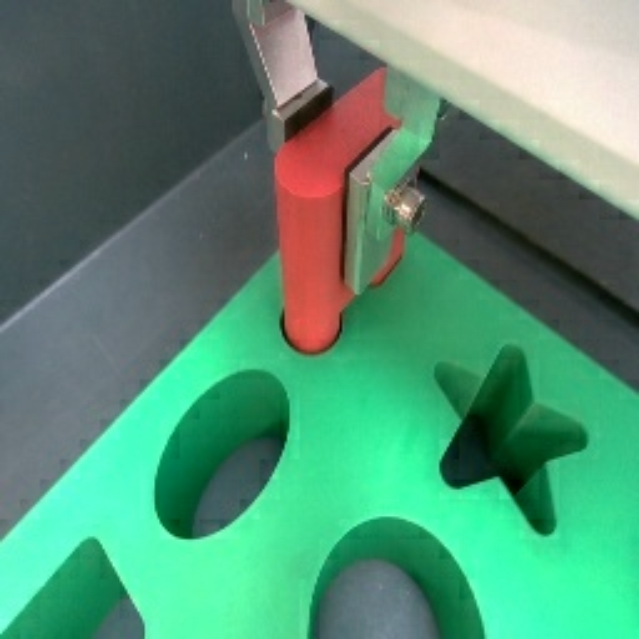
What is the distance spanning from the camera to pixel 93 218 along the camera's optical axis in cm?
26.1

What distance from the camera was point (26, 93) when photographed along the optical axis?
0.704ft

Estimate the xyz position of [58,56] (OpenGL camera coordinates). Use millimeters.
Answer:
(-144, 112, -219)

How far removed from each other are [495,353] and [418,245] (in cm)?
5.2

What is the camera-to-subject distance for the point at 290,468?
0.14 m

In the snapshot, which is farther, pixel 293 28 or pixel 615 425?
pixel 615 425

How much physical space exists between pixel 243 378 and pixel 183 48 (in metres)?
0.20

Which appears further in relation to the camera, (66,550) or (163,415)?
(163,415)

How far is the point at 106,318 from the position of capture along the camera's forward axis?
232mm

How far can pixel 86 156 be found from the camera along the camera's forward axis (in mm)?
246

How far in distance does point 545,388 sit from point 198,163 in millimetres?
258

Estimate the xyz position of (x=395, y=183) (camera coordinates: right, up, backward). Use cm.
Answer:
(2.3, 2.9, -10.9)

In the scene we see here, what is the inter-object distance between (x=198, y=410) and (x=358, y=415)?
0.06 metres

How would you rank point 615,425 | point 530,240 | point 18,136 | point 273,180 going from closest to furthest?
point 615,425
point 18,136
point 530,240
point 273,180

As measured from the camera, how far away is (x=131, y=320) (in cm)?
23.2

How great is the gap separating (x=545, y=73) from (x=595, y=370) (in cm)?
12.9

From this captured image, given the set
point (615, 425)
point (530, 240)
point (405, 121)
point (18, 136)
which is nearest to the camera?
point (405, 121)

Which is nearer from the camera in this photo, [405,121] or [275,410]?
[405,121]

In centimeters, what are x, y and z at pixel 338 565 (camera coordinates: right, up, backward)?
(1.0, -7.2, -15.1)

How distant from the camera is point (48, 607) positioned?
0.13 meters

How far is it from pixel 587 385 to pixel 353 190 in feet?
0.38

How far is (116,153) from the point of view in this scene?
0.847 ft

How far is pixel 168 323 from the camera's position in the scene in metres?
0.23
